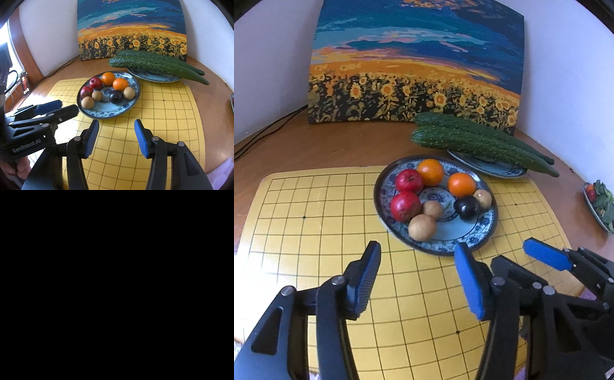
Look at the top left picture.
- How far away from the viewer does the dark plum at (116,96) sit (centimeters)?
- 16.9 centimeters
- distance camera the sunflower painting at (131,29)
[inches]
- 10.9 inches
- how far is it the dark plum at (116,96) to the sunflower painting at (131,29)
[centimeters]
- 29.7 centimeters
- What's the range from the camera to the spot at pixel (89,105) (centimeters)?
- 17.5 centimeters
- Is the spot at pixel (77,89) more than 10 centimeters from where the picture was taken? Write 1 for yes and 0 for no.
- 1
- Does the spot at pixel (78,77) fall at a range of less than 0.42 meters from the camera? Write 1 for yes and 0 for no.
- 1
